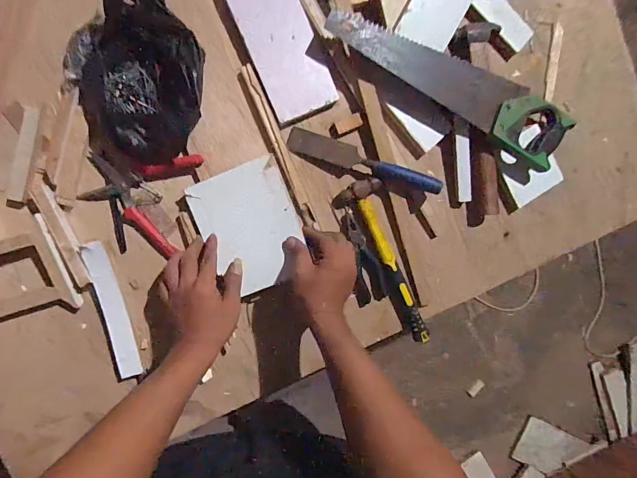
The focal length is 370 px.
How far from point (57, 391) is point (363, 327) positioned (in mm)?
467

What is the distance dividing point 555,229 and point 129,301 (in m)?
0.727

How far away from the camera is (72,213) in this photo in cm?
51.3

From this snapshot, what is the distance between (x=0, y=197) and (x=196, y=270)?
29.4 cm

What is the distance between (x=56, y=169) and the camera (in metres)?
0.498

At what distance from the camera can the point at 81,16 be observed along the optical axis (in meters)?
0.493

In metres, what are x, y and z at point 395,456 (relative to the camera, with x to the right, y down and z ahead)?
(0.081, 0.230, 0.396)

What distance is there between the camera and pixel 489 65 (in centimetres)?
60.5

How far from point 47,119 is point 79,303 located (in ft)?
0.867

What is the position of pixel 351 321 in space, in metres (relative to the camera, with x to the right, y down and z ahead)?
(0.054, 0.138, 0.618)

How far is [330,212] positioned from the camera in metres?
0.588

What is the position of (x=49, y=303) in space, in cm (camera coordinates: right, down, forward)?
(-39.0, 9.3, 51.6)

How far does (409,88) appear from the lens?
57.2 cm

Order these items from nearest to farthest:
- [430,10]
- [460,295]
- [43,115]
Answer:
[43,115] < [430,10] < [460,295]

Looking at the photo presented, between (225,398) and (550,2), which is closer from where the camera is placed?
(225,398)

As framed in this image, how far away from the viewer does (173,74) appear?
1.667ft

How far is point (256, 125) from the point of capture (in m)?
0.542

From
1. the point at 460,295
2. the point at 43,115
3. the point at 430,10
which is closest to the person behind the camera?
the point at 43,115

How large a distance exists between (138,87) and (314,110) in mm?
258

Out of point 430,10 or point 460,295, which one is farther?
point 460,295

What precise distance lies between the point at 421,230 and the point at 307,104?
27.6 centimetres

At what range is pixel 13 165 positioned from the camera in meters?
0.493

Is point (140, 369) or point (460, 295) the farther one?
point (460, 295)
